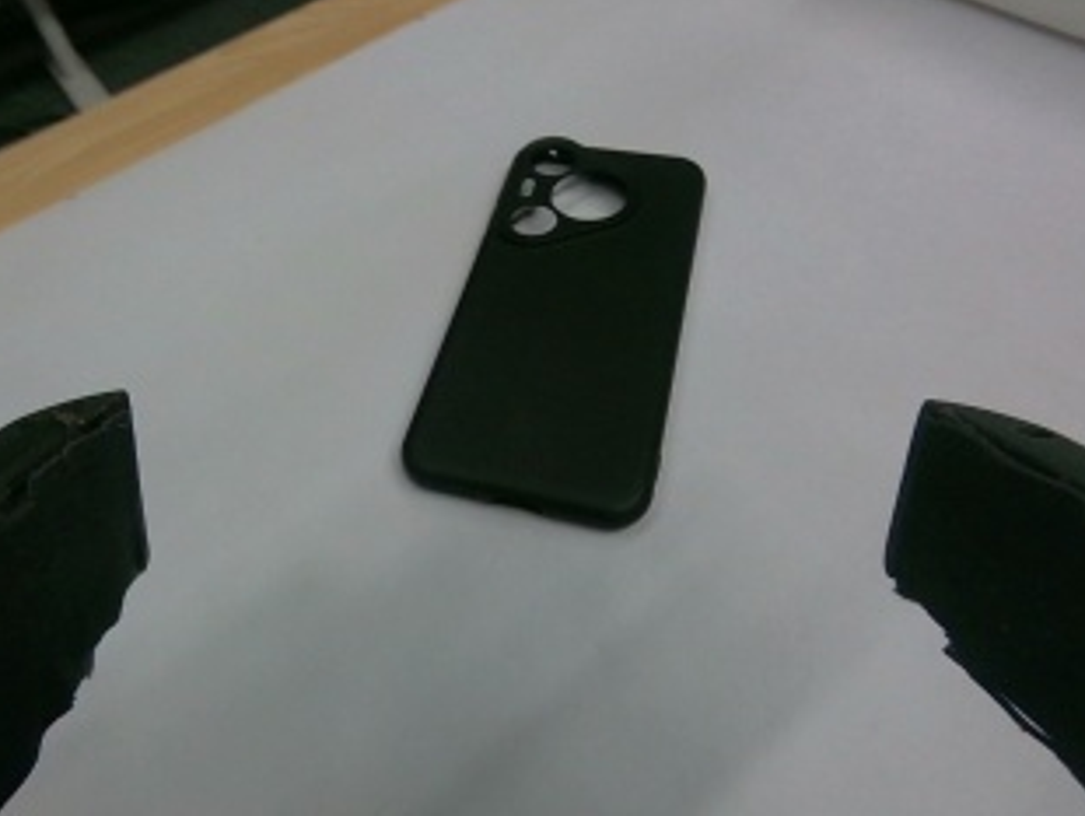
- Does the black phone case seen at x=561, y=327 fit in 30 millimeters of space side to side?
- no
